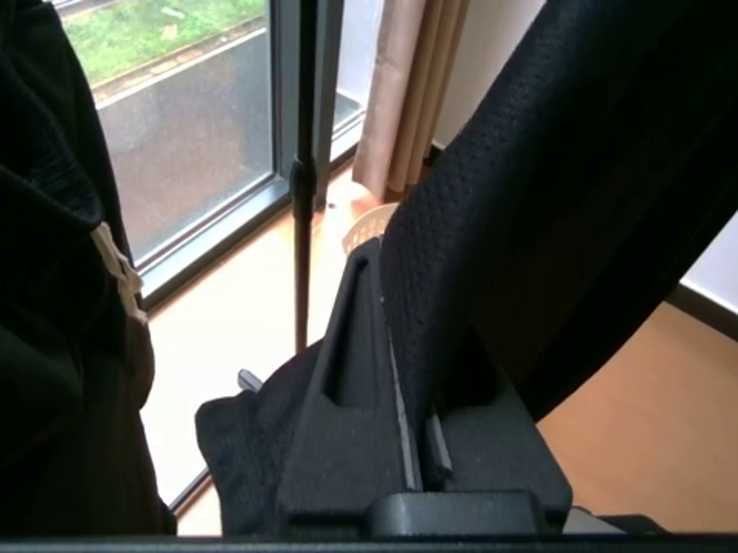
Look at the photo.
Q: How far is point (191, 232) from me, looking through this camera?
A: roughly 1.44 metres
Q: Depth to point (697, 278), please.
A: roughly 1.48 metres
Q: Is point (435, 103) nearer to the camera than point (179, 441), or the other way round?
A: point (179, 441)
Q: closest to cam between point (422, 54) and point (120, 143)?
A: point (120, 143)
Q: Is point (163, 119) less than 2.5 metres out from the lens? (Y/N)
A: Y
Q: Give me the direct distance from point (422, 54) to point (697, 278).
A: roughly 1.03 metres
